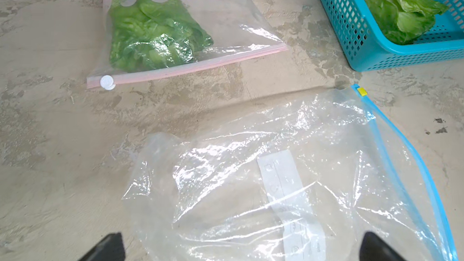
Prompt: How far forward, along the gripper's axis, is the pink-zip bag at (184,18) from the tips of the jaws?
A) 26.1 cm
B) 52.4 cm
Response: A

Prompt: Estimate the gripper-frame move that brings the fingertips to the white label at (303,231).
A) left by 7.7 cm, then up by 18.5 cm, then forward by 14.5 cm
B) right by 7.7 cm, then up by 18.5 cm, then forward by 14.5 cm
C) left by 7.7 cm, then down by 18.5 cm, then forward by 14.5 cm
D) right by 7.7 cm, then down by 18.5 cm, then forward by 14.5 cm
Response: D

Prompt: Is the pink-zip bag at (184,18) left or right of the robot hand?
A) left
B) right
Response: A

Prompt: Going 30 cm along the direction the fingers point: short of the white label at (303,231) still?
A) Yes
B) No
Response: B

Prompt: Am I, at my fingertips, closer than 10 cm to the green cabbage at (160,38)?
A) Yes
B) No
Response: B

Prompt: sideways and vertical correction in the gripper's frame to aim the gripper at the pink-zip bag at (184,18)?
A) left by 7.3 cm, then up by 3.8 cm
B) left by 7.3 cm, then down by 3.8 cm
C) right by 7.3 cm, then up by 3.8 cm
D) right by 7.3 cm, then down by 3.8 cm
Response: A

